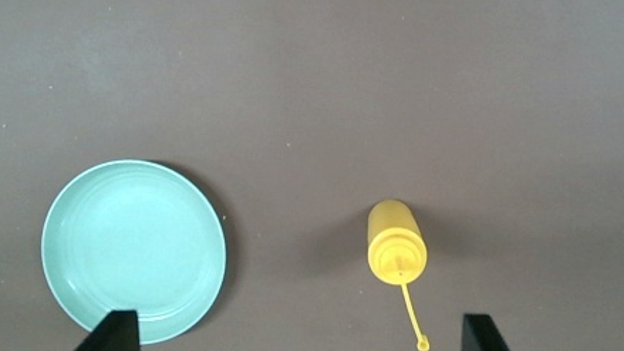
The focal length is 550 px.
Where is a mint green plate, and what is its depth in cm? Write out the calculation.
Location: (131, 238)
Edges: (44, 227), (223, 272)
Apparent size = sqrt((223 - 44)^2 + (272 - 227)^2) = 185 px
Real size ≈ 19.6 cm
Distance = focal length * real size / apparent size = 550 * 19.6 / 185 = 58.3 cm
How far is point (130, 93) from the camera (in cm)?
59.2
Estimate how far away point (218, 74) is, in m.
0.585
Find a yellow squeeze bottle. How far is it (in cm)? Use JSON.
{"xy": [397, 250], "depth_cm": 43.5}
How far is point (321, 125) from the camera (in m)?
0.583
